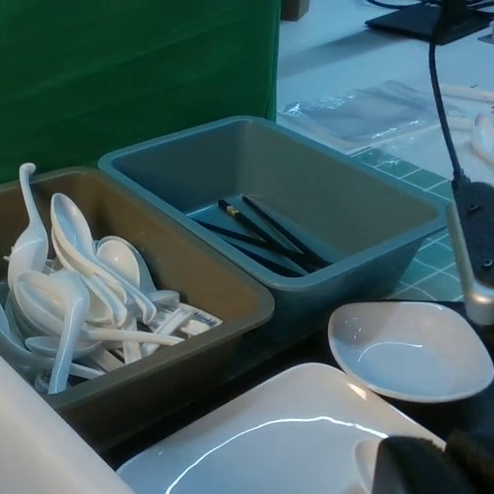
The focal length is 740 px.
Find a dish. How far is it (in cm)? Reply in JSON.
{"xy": [409, 348], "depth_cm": 64.3}
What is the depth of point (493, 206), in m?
0.46
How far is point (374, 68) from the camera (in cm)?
131.3
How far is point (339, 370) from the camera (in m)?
0.60
